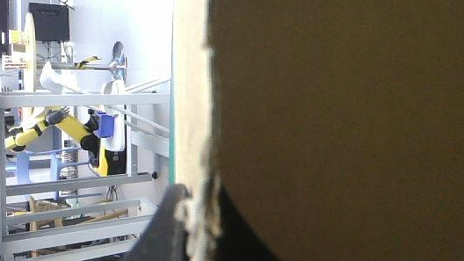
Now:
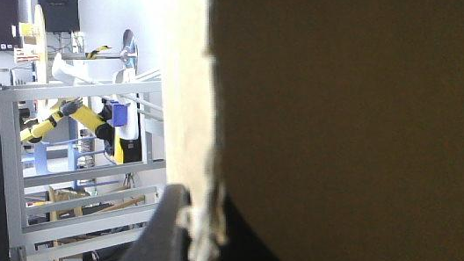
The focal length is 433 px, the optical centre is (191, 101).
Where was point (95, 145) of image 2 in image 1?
[79, 156]
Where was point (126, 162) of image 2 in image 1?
[110, 174]
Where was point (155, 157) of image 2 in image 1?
[140, 170]
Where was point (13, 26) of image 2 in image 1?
[3, 33]
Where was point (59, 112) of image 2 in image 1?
[44, 121]
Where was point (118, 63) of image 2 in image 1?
[107, 75]
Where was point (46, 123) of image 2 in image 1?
[31, 132]
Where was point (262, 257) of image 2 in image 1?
on the gripper
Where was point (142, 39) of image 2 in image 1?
[132, 52]
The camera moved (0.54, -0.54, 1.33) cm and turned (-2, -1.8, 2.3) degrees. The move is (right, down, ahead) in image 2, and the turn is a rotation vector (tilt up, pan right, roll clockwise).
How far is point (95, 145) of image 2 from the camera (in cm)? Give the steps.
Match in image 1: (79, 156)
Lens distortion: small
Corrected for the turn = (79, 156) rotated by (2, 1.8, -2.3) degrees = (96, 144)
Disparity in x = 96 - 95 = 1 px, too small to triangulate
Depth ≈ 402.5 cm
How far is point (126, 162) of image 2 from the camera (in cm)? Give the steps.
Match in image 1: (110, 174)
Lens distortion: small
Corrected for the turn = (110, 174) rotated by (2, 1.8, -2.3) degrees = (127, 161)
Disparity in x = 127 - 126 = 1 px, too small to triangulate
Depth ≈ 326.4 cm
